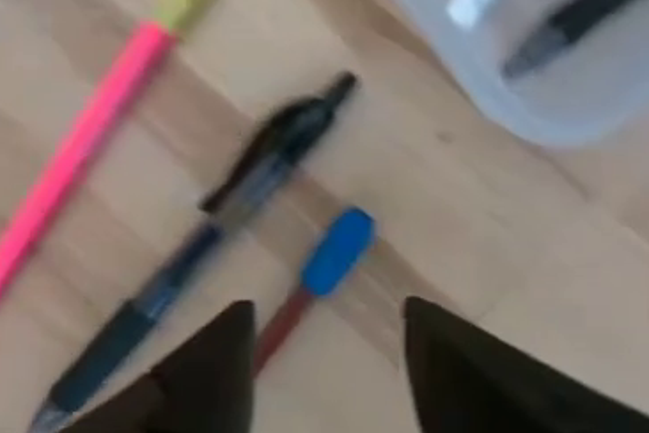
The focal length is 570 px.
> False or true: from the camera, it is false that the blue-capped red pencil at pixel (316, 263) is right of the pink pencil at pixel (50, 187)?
false
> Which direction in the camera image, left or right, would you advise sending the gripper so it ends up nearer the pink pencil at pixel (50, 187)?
left
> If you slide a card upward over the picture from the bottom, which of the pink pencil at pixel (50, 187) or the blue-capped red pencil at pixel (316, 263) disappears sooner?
the blue-capped red pencil
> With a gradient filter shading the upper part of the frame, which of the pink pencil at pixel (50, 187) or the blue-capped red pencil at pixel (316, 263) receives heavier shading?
the pink pencil
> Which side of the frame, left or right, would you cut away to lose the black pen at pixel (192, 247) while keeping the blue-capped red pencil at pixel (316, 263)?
left
